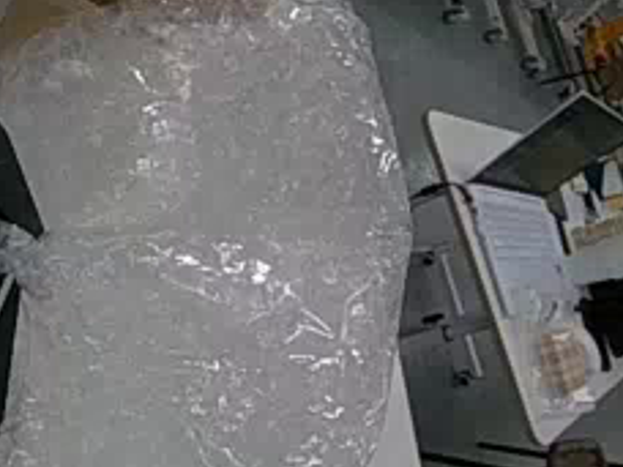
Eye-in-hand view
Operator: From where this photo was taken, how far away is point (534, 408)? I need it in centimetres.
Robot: 96.9 cm
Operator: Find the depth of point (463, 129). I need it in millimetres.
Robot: 1138 mm
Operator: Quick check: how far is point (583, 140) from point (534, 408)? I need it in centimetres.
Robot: 48.1 cm
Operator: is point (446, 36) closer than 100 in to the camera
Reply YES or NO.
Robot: NO
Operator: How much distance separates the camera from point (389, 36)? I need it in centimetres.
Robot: 285.4 cm
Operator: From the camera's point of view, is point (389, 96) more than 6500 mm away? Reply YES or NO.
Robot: NO
